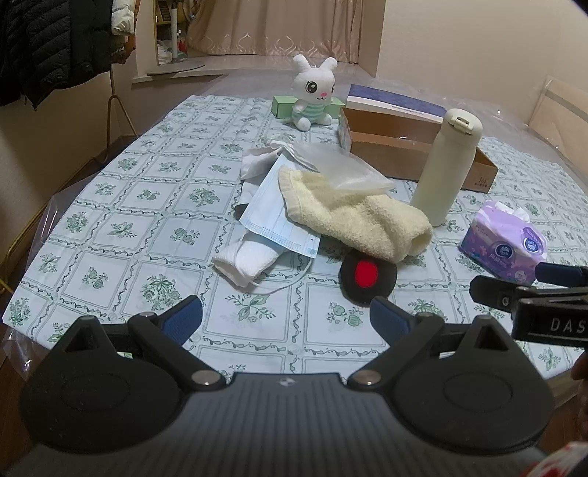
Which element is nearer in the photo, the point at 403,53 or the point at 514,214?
the point at 514,214

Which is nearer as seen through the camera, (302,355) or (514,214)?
(302,355)

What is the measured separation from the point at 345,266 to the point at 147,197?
1.027ft

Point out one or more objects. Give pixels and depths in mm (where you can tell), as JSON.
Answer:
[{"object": "blue face mask", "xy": [273, 217], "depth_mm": 314}, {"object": "open cardboard box", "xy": [419, 150], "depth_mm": 437}, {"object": "white sock", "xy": [244, 262], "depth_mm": 276}, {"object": "clear plastic bag", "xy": [336, 166]}, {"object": "purple tissue pack", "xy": [504, 243], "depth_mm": 286}, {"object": "cream fuzzy sock", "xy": [361, 219], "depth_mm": 315}]

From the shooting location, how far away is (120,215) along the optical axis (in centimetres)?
35.8

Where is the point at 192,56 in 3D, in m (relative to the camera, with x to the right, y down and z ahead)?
(-0.784, -1.475, 1.856)

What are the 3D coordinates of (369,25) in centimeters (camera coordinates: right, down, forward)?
(53.4, -133.6, 133.0)

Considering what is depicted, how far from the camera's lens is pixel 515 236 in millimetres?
276

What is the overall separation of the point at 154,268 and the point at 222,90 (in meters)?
0.784

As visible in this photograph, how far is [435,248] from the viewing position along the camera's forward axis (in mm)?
353

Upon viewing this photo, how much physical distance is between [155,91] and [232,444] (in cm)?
180.6

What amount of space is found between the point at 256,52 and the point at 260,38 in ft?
0.404

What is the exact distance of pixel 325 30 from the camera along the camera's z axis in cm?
167.2

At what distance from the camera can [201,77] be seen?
4.391ft

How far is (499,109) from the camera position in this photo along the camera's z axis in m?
1.163

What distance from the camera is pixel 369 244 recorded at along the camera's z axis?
0.305m

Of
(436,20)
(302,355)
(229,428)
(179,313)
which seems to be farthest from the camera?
(436,20)

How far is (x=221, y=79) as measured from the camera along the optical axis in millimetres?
1008
